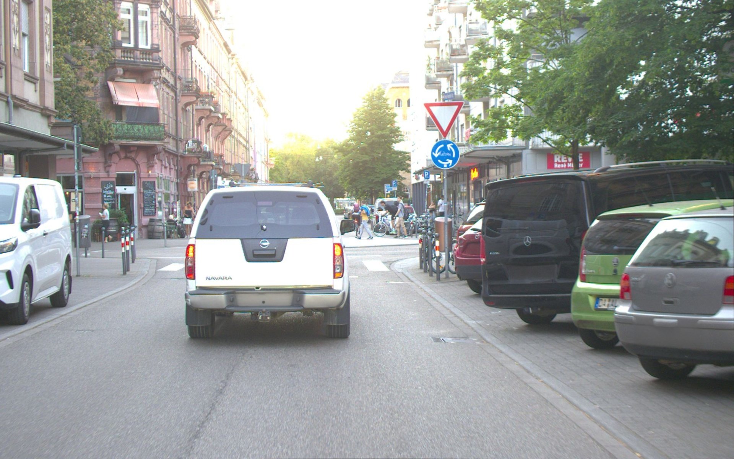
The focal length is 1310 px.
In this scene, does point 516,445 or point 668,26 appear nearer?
point 516,445

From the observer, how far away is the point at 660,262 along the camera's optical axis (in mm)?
10547

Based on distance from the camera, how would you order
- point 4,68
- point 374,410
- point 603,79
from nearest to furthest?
point 374,410, point 603,79, point 4,68

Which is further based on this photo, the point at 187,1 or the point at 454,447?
the point at 187,1

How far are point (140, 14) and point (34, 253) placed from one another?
44.7 metres

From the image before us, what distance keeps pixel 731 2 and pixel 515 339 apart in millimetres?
11759

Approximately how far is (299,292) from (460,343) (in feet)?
7.77

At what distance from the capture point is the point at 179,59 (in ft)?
227

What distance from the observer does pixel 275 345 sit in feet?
48.1

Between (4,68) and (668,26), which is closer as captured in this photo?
(668,26)

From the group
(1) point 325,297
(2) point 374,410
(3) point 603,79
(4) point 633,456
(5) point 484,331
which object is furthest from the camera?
(3) point 603,79

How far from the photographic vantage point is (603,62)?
24.5 metres

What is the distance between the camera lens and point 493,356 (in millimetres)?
13674

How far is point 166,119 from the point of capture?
60.6 metres

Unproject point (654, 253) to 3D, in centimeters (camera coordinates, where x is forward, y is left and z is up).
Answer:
(1065, -235, -23)

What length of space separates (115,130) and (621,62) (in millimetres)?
34899

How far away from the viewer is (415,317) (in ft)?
60.2

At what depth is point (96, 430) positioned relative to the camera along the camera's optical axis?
894cm

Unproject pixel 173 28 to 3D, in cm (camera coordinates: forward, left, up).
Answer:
(6686, 974, 995)

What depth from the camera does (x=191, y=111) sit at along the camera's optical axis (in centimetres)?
7393

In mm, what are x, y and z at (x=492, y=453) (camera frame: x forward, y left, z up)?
(8157, -799, -1415)

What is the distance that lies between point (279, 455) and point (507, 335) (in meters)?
7.98

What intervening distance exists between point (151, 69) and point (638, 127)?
39285 millimetres
